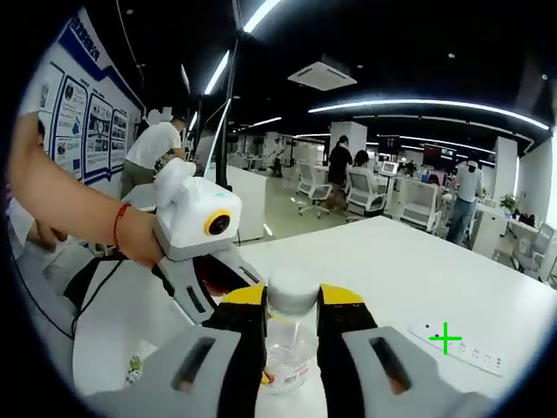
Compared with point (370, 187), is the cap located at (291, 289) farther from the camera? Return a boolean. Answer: False
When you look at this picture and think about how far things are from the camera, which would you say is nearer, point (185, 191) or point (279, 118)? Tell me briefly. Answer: point (185, 191)
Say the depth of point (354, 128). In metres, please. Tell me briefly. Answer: Approximately 5.10 m.
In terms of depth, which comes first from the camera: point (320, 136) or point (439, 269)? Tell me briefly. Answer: Looks like point (439, 269).
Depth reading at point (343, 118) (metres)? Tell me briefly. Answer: 5.39 m from the camera.
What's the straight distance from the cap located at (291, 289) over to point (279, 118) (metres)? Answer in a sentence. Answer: That's roughly 5.61 m.
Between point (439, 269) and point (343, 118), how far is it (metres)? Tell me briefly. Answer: Somewhere around 5.95 m.
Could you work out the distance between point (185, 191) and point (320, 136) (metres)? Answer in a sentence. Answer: They're about 5.78 m apart.
